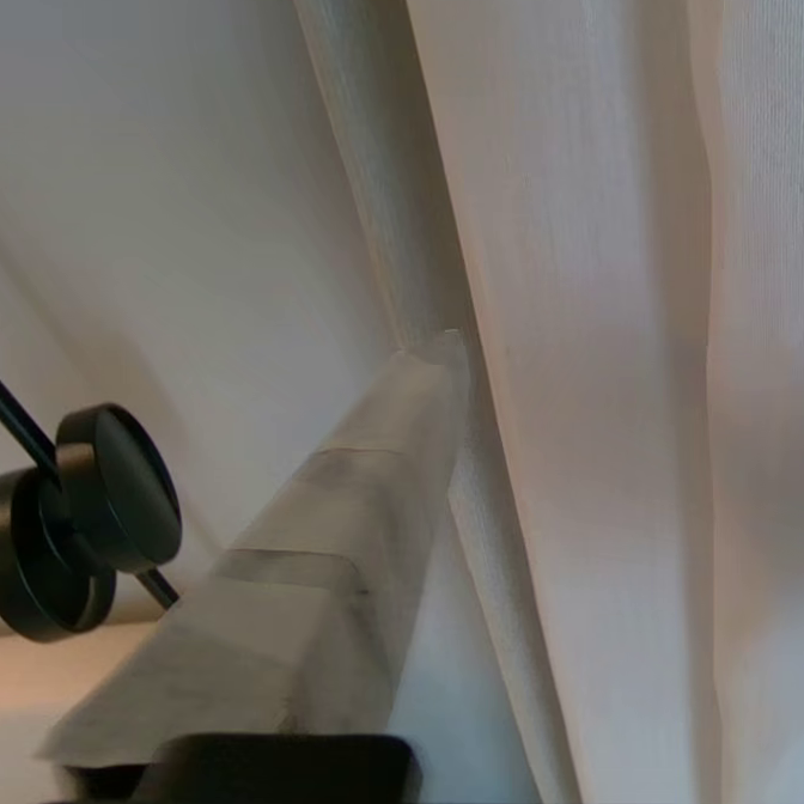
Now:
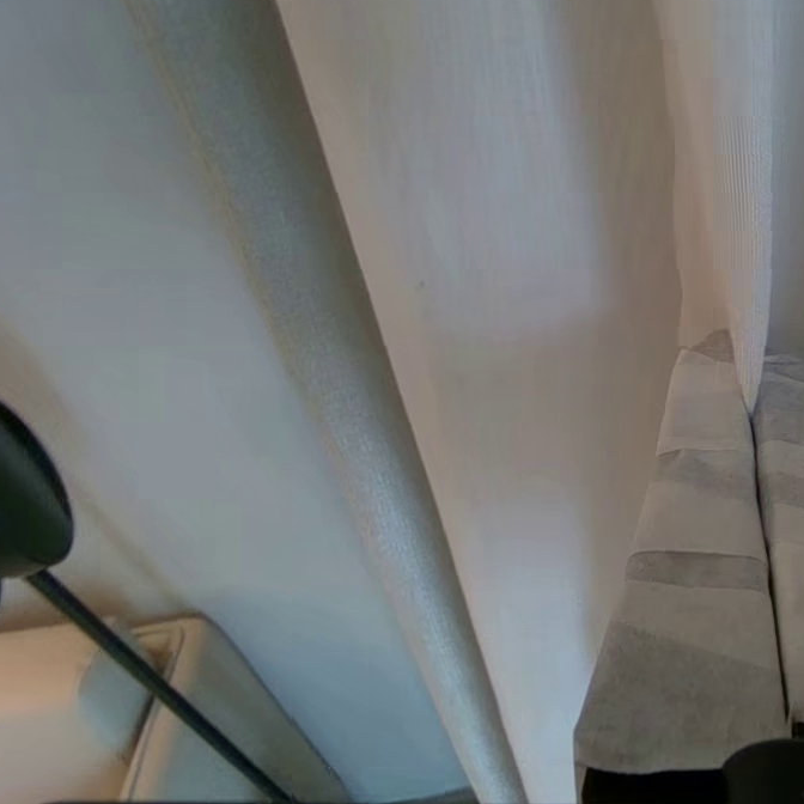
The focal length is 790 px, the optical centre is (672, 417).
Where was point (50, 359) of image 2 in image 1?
[166, 373]
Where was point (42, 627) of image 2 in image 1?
[141, 621]
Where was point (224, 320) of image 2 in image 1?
[321, 341]
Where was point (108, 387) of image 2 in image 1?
[214, 400]
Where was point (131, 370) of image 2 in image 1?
[235, 385]
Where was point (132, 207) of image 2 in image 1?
[247, 237]
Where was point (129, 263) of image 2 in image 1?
[241, 288]
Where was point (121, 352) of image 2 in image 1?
[228, 368]
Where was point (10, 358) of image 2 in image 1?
[132, 371]
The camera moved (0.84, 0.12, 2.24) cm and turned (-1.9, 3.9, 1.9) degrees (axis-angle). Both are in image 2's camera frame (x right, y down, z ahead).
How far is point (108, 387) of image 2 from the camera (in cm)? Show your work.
Same point in image 1: (214, 400)
Lens distortion: small
Corrected for the turn = (214, 400) rotated by (1.9, -3.9, -1.9) degrees = (138, 389)
Parallax in x = 138 - 108 = 30 px
Pixels from centre = 138 - 672 = -534 px
Depth = (focal length * move right - pixels from centre * move ahead) / parallax = (790 * 0.84 - (-534) * 2.24) / 30 = (663.6 - (-1196.16)) / 30 = 1859.76 / 30 = 62.0 cm
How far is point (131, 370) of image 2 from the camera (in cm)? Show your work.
Same point in image 1: (235, 385)
Lens distortion: small
Corrected for the turn = (235, 385) rotated by (1.9, -3.9, -1.9) degrees = (160, 373)
Parallax in x = 160 - 131 = 29 px
Pixels from centre = 160 - 672 = -512 px
Depth = (focal length * move right - pixels from centre * move ahead) / parallax = (790 * 0.84 - (-512) * 2.24) / 29 = (663.6 - (-1146.88)) / 29 = 1810.48 / 29 = 62.4 cm
